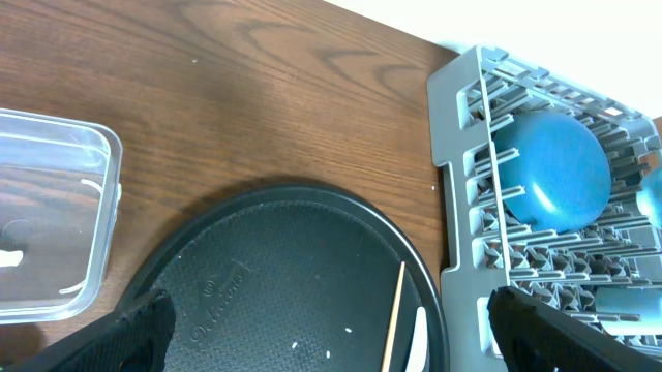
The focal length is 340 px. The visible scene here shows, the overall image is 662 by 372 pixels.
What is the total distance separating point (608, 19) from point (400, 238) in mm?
498

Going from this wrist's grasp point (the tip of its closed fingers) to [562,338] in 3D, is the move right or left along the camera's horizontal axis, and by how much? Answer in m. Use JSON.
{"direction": "right", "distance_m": 0.048}

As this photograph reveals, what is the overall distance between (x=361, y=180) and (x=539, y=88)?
0.372 metres

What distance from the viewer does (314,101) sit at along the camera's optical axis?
1.464 feet

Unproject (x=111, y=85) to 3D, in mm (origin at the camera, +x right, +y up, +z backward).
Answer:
(-228, 104, -342)

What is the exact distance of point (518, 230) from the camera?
468 millimetres

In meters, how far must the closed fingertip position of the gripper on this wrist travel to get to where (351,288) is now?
0.308

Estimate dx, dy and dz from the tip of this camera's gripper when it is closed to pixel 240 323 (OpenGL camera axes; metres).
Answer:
(-0.091, -0.102, -0.235)

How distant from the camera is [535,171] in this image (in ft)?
1.486

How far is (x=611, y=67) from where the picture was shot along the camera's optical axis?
643 mm

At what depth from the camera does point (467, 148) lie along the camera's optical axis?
453 millimetres

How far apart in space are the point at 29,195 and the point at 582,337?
0.383m

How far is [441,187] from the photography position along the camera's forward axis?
50.0 centimetres

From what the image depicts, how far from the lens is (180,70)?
0.378m

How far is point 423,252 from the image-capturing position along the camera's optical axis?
1.490 ft

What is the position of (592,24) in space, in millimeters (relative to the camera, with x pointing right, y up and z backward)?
(422, 265, -543)

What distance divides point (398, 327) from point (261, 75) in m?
0.352

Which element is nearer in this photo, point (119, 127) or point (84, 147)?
point (84, 147)

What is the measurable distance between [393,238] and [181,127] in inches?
10.97

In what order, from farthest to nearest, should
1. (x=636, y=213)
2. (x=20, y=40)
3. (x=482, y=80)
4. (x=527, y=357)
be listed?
(x=636, y=213) → (x=482, y=80) → (x=20, y=40) → (x=527, y=357)

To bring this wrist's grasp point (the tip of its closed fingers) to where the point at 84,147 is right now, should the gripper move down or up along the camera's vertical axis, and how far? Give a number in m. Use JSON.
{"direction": "up", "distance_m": 0.064}

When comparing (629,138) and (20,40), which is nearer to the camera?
(20,40)

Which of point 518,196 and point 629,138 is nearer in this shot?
point 518,196

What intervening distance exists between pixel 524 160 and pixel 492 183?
0.089 meters

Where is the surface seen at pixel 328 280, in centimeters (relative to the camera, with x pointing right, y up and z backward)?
(-0.6, -10.7, -38.1)

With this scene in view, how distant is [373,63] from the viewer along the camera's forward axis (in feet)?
1.683

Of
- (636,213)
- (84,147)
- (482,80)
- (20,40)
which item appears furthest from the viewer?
(636,213)
